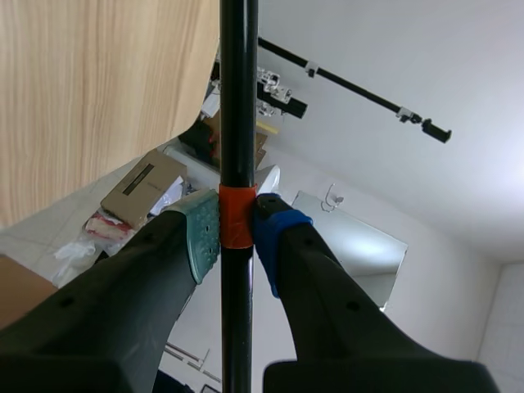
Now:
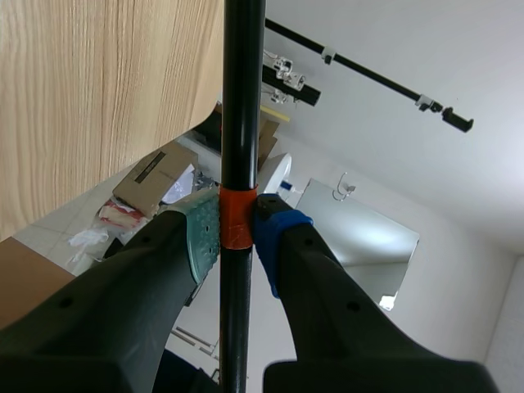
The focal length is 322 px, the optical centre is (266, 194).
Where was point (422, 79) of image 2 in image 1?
[405, 93]
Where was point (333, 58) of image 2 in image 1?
[316, 72]
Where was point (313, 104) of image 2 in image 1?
[300, 116]
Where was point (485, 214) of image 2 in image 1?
[470, 224]
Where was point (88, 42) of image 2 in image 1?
[68, 51]
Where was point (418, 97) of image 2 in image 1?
[399, 109]
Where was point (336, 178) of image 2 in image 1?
[325, 189]
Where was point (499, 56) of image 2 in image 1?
[476, 71]
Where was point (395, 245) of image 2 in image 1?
[384, 256]
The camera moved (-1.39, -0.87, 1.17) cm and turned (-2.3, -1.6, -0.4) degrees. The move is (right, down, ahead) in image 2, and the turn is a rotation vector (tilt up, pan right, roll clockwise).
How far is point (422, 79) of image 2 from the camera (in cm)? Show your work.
In image 1: (405, 93)
Lens distortion: small
Corrected for the turn = (405, 93) rotated by (2.3, 1.6, 0.4) degrees = (419, 78)
Shift in x = 419 - 422 = -3 px, too small to triangulate
Depth ≈ 142.6 cm
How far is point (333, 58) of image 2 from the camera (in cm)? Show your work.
In image 1: (316, 72)
Lens distortion: small
Corrected for the turn = (316, 72) rotated by (2.3, 1.6, 0.4) degrees = (327, 57)
Shift in x = 327 - 333 = -6 px, too small to triangulate
Depth ≈ 86.9 cm
